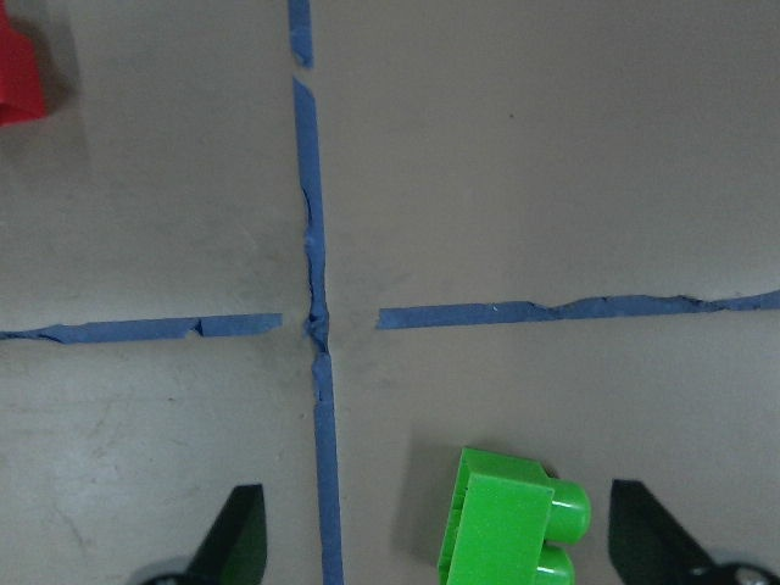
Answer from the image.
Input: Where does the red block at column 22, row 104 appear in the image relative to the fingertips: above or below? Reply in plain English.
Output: The red block at column 22, row 104 appears above the fingertips in the image.
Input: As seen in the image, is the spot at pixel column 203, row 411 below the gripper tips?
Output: No.
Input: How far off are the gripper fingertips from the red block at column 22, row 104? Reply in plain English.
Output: Distance from the claw tips to the red block at column 22, row 104 is estimated at 242 mm.
